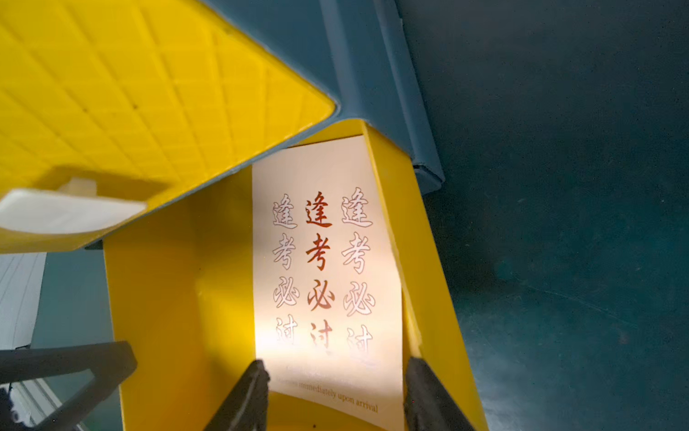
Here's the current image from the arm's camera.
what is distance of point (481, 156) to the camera 22.3 centimeters
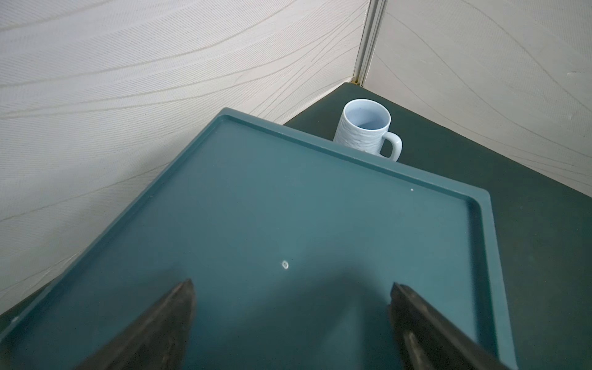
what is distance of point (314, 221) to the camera 12.5 centimeters
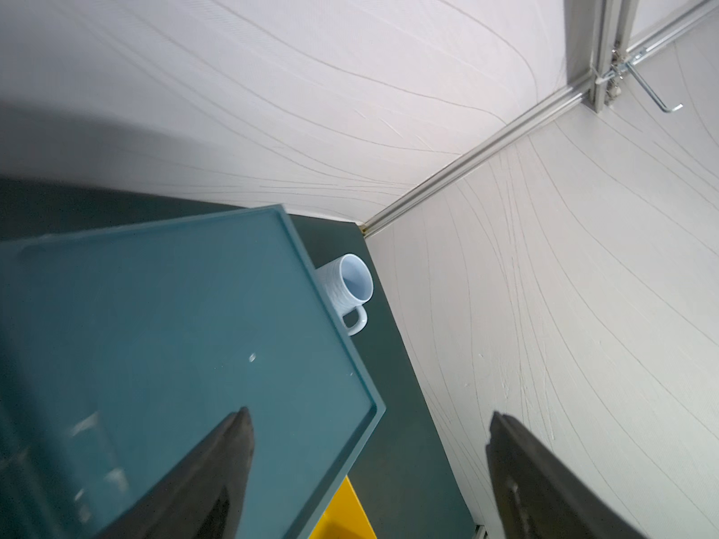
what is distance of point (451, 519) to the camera 63.0 centimeters
